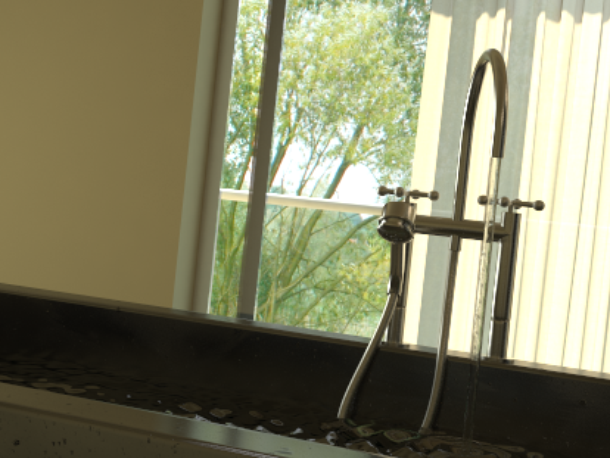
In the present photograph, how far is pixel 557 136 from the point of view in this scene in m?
4.15

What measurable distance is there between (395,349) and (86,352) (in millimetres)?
554

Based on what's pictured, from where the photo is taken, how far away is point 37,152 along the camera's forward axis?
4.88 m

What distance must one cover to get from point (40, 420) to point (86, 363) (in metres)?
1.11

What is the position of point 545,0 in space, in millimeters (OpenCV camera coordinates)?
(750, -717, 4174)

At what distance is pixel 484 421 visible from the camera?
199cm

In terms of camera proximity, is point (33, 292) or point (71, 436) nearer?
point (71, 436)

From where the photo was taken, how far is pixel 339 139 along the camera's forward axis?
4.62m

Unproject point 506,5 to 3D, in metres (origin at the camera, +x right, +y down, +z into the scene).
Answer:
(0.63, -0.71, 4.21)

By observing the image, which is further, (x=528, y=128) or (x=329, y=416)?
(x=528, y=128)

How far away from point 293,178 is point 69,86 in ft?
3.03

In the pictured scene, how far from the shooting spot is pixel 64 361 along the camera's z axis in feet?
7.42

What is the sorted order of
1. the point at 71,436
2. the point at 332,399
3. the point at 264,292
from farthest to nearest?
the point at 264,292 > the point at 332,399 > the point at 71,436

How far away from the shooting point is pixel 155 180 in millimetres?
4696

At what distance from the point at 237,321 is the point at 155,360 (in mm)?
156

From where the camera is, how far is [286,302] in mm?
4687

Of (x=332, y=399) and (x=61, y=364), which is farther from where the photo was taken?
(x=61, y=364)

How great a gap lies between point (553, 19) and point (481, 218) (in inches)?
26.0

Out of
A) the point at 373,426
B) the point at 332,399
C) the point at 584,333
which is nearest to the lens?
the point at 373,426

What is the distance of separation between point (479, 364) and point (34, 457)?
0.82m

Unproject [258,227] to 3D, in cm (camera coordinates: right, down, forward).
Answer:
(-17, -1, 473)

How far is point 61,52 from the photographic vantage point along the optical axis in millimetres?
4853

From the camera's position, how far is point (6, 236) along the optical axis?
4.93 metres
